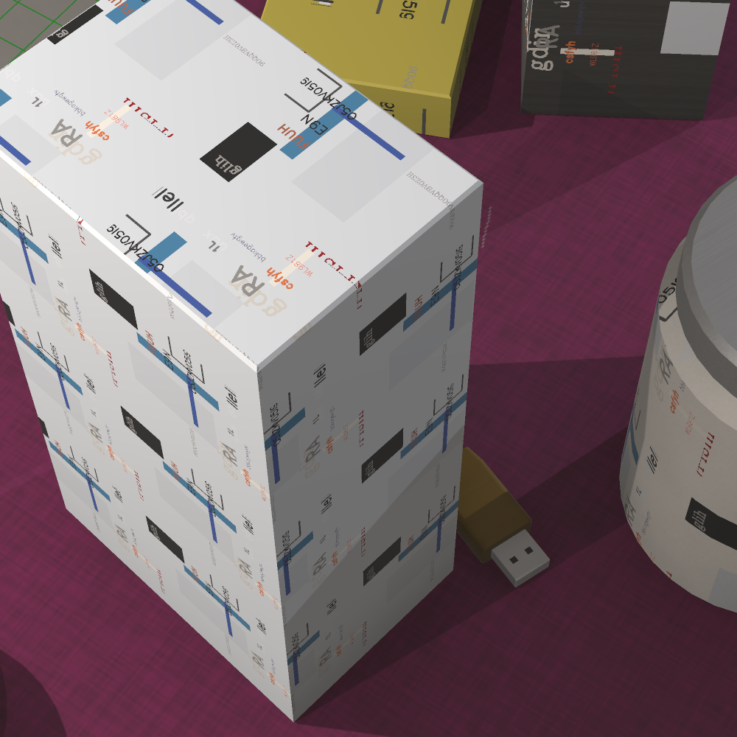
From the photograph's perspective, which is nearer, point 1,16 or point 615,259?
point 615,259

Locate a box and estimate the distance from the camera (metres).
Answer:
(240, 326), 0.345 metres

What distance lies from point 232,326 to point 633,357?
0.766 feet

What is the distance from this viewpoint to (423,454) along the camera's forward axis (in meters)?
0.436

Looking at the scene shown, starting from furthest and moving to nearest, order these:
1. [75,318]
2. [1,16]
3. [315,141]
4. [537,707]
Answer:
[1,16] → [537,707] → [75,318] → [315,141]

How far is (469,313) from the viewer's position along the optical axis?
402mm

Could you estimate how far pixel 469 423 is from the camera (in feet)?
1.771

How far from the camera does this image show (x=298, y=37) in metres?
0.596

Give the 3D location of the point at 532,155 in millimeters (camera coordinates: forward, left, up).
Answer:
(596, -54, 71)

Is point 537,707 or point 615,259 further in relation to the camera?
point 615,259

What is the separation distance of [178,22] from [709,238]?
14.0cm

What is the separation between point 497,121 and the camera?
0.604 m

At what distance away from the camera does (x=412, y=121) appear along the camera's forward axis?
23.45 inches

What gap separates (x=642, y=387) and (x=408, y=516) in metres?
0.074

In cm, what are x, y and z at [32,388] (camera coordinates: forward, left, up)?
(46.6, 8.7, -0.5)

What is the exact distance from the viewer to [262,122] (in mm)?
373

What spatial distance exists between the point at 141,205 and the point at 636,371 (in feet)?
0.755

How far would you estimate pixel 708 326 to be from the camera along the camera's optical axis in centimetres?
42.4
